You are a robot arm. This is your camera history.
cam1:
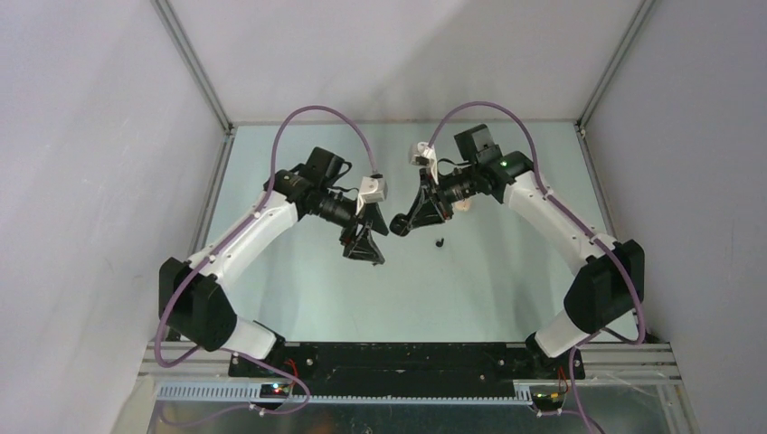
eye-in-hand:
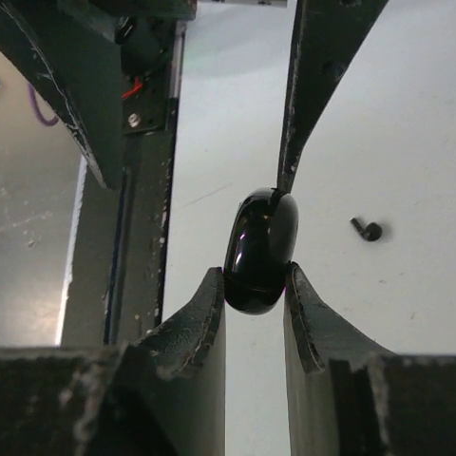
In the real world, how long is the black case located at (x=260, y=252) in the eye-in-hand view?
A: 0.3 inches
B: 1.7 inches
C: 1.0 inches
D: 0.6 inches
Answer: B: 1.7 inches
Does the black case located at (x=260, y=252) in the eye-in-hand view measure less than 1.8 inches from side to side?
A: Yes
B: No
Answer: A: Yes
